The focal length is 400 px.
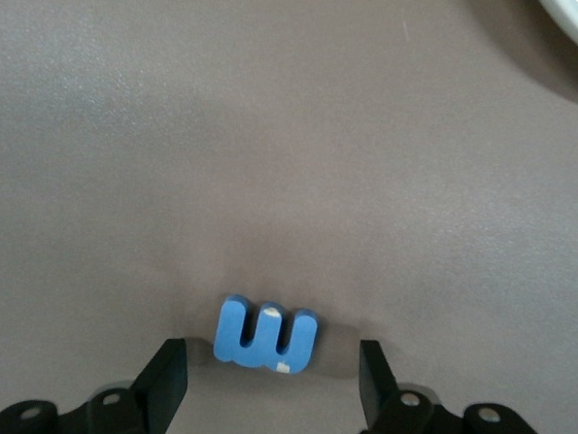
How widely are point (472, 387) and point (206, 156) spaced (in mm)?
138

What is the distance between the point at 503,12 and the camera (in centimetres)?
14.3

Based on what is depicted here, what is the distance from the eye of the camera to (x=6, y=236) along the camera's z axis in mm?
153

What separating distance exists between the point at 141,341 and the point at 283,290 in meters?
0.06

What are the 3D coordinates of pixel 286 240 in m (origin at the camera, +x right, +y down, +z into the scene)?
(-0.001, 0.009, 0.152)

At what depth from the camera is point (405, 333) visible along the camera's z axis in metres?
0.15

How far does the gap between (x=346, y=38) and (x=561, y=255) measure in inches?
4.57

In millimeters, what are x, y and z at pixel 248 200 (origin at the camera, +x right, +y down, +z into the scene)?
(-15, -6, 151)

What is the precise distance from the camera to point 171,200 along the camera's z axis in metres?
0.15

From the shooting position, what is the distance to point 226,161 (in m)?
0.15

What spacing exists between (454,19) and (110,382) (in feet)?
0.62

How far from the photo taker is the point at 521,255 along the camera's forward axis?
15.1 cm

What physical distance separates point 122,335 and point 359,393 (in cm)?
9.6

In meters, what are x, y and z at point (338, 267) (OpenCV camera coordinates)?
(0.019, 0.019, 0.153)

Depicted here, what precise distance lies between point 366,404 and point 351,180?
0.08 m

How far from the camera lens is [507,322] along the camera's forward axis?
0.15m

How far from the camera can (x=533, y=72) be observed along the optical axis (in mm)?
145

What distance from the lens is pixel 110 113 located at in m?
0.15
